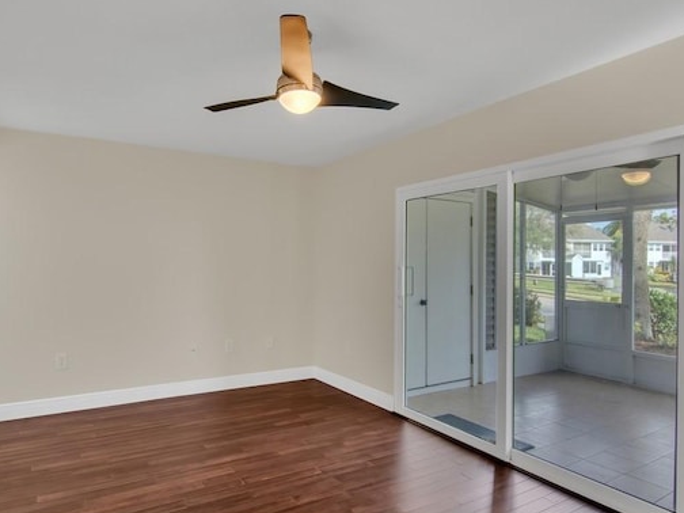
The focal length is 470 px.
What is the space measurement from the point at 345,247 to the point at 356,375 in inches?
51.9

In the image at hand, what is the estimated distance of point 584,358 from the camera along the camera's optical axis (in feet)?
9.84

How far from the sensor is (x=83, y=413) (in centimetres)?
403

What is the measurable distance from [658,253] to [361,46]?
1.91 m

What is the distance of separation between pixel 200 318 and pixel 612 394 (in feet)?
11.8

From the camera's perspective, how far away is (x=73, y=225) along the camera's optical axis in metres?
4.15

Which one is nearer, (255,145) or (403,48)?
(403,48)

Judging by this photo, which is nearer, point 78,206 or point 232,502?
point 232,502

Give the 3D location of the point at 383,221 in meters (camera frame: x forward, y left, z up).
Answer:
(4.46, -0.38, 0.32)

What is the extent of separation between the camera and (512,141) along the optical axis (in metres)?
3.25

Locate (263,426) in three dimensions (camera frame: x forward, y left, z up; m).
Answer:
(3.82, 0.64, -1.39)

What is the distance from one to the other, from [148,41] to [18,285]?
2677 millimetres

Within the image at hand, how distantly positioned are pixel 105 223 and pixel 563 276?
3826mm

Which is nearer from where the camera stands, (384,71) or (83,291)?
(384,71)

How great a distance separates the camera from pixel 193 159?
476 cm

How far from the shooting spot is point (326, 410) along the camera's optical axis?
4.27 m

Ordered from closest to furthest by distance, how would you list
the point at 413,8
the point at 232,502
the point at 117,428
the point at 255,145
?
the point at 413,8 → the point at 232,502 → the point at 117,428 → the point at 255,145

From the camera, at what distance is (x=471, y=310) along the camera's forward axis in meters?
4.08

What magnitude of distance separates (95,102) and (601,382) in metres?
3.79

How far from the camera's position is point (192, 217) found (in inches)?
187

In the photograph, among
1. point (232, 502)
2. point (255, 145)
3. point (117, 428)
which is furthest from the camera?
point (255, 145)

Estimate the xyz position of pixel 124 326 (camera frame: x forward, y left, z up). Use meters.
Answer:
(4.35, 2.05, -0.66)

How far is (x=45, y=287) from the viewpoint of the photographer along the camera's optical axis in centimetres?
401
